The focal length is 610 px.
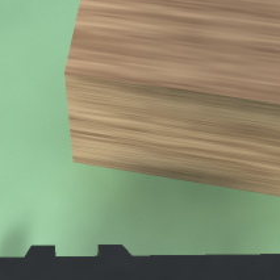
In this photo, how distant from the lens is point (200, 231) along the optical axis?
0.240 m

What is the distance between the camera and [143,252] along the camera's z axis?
0.771 feet

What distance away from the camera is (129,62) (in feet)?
0.591

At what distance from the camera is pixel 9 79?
0.850ft

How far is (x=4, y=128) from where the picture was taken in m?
0.250

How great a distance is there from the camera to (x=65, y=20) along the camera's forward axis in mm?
272

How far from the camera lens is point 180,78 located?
179 millimetres
